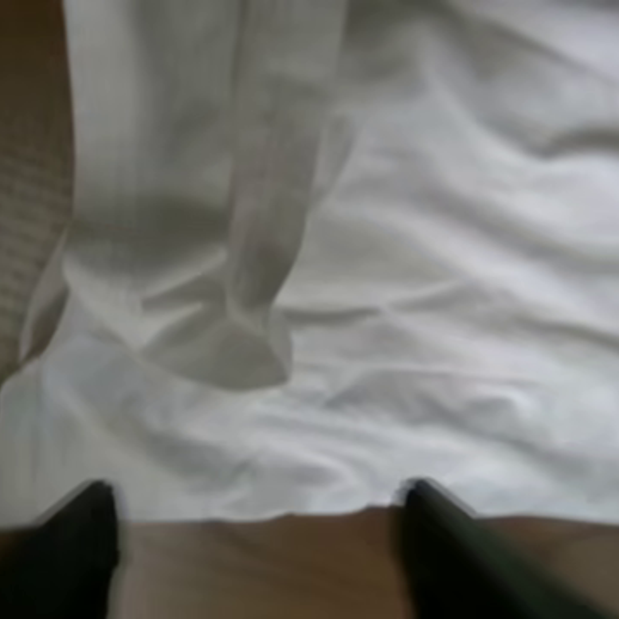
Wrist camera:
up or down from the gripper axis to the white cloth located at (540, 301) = down
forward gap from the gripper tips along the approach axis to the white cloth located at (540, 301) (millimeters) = 130
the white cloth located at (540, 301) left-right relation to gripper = right
